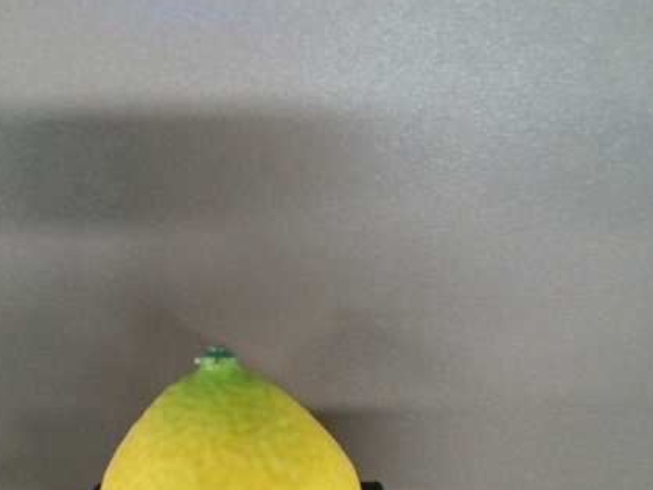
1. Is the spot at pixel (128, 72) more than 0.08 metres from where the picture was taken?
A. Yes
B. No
A
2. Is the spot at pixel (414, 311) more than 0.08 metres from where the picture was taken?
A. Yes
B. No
A
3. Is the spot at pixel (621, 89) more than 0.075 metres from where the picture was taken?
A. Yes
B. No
A
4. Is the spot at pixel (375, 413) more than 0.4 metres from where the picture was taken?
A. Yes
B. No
B
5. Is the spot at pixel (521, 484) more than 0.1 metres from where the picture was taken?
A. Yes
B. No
A
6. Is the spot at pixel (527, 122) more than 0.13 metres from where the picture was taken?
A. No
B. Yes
B
